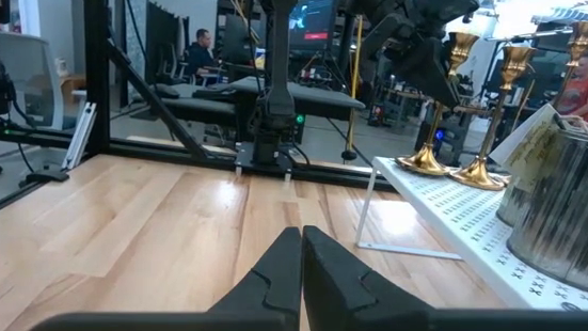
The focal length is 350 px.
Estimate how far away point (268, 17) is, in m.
0.702
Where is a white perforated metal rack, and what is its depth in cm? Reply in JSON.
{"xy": [456, 206], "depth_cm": 33.5}
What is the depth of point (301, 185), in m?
0.743
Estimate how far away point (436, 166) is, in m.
0.438
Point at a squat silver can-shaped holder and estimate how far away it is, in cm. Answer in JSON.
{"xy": [560, 241], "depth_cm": 22.3}
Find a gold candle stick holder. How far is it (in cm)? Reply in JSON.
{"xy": [423, 163], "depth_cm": 43.4}
